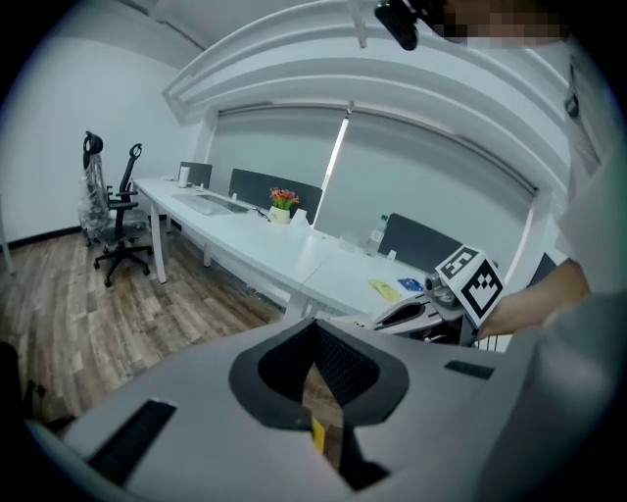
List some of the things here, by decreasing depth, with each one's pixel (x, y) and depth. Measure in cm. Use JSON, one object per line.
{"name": "white cup", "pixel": [184, 172], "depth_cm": 99.6}
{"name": "potted flower plant", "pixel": [283, 200], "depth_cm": 78.5}
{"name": "clear plastic bottle", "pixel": [371, 248], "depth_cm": 71.4}
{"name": "white cup", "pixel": [348, 241], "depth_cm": 69.6}
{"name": "blue packet", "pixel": [412, 284], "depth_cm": 50.0}
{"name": "yellow packet", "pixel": [388, 292], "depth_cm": 39.8}

